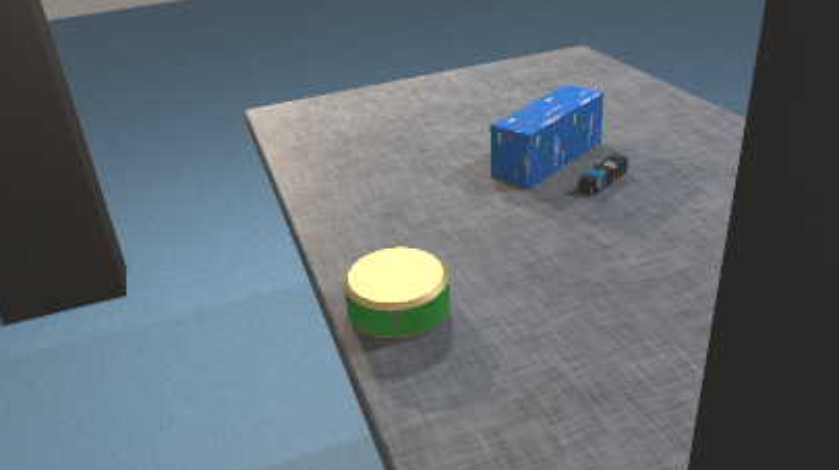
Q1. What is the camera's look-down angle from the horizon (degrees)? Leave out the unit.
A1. 32

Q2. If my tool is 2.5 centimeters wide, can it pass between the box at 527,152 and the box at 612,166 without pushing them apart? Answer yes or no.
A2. Yes

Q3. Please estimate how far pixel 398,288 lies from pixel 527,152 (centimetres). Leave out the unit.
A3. 25.0

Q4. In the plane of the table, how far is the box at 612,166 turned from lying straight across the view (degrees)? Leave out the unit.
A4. 47

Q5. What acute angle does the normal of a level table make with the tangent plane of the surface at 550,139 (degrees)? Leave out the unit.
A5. 1

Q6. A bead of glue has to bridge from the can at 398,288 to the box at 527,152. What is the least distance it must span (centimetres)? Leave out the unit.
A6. 19.1

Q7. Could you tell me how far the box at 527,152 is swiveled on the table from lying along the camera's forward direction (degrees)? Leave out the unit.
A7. 45

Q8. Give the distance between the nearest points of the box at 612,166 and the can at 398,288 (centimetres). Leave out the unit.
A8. 21.4

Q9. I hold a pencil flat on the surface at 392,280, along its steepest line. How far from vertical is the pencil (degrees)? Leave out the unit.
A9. 90

